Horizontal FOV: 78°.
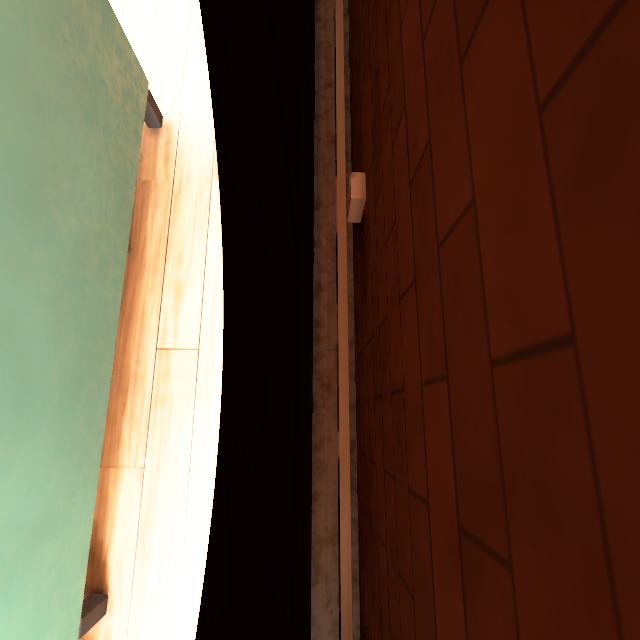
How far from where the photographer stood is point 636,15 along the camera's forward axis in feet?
0.546

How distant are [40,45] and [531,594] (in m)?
1.200

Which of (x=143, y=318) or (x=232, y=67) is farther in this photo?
(x=143, y=318)

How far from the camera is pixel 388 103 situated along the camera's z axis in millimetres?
733

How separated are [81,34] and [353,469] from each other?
139.1 centimetres

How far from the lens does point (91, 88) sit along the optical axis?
3.363ft

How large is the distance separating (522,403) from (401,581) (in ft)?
1.605

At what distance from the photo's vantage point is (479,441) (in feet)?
1.055

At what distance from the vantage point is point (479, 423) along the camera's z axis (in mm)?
322

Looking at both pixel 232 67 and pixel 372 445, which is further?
pixel 372 445

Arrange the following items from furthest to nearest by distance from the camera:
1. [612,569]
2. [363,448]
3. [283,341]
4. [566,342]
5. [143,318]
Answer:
[143,318]
[363,448]
[566,342]
[612,569]
[283,341]

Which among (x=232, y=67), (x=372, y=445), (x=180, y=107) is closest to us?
(x=232, y=67)

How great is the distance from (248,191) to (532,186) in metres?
0.269

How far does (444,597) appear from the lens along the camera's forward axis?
0.405 meters

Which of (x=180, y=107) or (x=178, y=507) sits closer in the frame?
(x=178, y=507)

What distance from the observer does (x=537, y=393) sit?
0.238 m

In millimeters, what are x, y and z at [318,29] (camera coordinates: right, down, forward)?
(-6, -1206, 1632)

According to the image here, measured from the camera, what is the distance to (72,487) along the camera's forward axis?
954 millimetres

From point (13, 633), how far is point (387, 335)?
931 mm

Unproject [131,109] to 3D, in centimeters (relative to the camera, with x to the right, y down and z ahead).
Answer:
(-59.8, -66.8, 124.8)

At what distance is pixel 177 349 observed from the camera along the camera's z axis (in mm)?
1306

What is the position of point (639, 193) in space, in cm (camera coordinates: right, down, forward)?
(13.4, -5.3, 16.4)

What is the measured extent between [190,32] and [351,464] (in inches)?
70.67
